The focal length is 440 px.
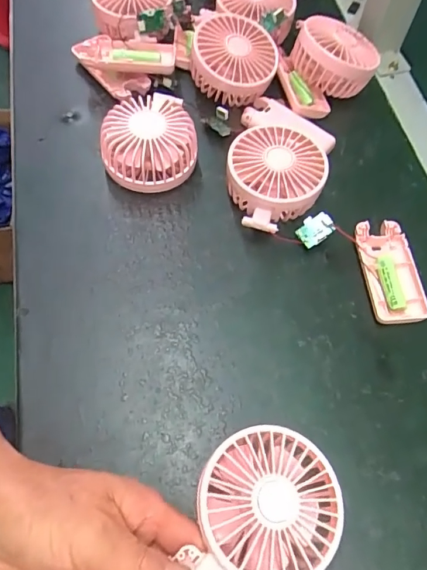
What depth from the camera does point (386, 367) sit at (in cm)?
35.2

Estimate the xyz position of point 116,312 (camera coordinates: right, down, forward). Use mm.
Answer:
(-80, 23, 363)

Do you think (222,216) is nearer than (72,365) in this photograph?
No

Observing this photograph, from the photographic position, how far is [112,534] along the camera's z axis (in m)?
0.23

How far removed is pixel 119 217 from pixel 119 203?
16mm

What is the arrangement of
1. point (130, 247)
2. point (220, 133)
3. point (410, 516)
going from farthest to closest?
point (220, 133) → point (130, 247) → point (410, 516)

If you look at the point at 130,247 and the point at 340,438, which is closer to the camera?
the point at 340,438

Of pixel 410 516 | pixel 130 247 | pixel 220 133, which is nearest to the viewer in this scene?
pixel 410 516

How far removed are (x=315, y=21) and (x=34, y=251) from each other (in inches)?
14.86

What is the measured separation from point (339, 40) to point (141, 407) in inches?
16.79

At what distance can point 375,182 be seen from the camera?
0.44 meters

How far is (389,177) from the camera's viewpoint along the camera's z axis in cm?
44.3

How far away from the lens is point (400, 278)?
14.89 inches

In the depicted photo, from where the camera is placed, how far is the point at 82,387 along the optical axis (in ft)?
1.09

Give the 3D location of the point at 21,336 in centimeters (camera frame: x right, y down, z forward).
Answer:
(-14.9, 4.0, 34.4)

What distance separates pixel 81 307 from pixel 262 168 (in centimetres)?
19.3

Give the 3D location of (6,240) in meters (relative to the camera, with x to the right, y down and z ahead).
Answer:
(-0.436, -0.094, 0.934)

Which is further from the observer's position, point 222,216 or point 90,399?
point 222,216

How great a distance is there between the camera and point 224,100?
46.4 centimetres

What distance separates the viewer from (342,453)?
318mm

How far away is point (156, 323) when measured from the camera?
1.177 feet

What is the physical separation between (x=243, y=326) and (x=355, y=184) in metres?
0.19

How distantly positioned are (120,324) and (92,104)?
254 millimetres
